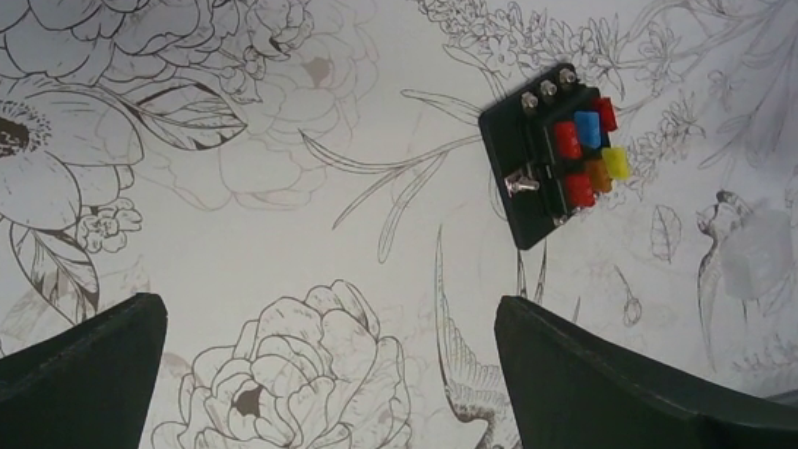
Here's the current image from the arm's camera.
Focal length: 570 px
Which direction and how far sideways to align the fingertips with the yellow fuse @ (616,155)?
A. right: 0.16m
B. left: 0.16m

A

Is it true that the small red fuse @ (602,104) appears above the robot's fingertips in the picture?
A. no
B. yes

B

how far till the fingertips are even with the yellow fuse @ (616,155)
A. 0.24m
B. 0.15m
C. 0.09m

B

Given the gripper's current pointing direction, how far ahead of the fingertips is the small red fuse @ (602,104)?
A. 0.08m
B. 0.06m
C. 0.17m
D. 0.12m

C

